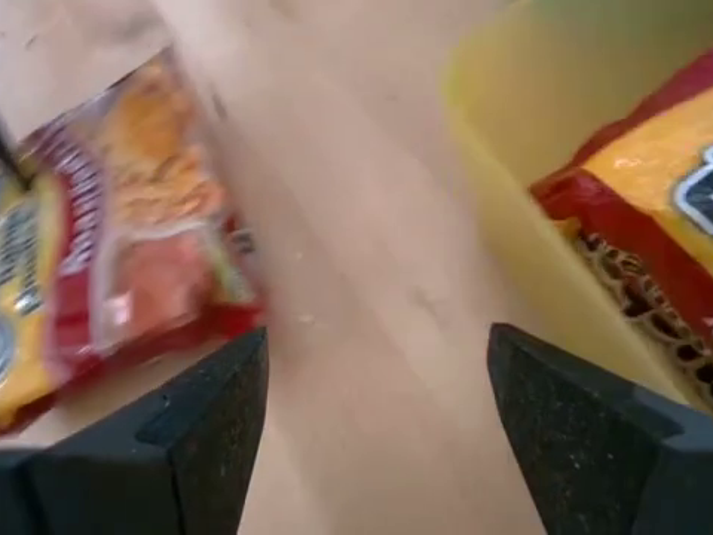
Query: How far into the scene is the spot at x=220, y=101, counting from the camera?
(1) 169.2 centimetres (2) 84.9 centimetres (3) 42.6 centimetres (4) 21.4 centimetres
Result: 4
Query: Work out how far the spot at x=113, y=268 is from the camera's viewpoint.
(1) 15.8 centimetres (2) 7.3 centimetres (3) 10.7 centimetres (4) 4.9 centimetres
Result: 1
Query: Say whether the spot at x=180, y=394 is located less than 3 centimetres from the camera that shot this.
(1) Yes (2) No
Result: 2
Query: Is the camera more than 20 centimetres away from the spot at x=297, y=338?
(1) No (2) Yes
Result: 1
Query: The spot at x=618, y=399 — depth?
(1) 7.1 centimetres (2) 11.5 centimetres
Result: 1
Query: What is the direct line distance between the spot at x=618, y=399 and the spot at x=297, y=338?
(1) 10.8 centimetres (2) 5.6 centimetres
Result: 1
